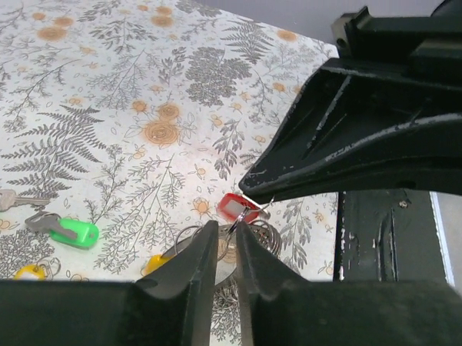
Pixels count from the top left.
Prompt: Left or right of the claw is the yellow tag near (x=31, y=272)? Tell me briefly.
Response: Hmm, left.

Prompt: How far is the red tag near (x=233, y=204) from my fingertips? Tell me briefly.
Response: My estimate: 0.7 inches.

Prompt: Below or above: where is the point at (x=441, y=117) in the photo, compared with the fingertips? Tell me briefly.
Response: The point at (x=441, y=117) appears above the fingertips in the photo.

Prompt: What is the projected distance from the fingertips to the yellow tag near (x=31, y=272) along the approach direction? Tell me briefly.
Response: Around 0.9 inches to go.

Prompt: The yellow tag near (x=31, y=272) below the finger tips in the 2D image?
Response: Yes.

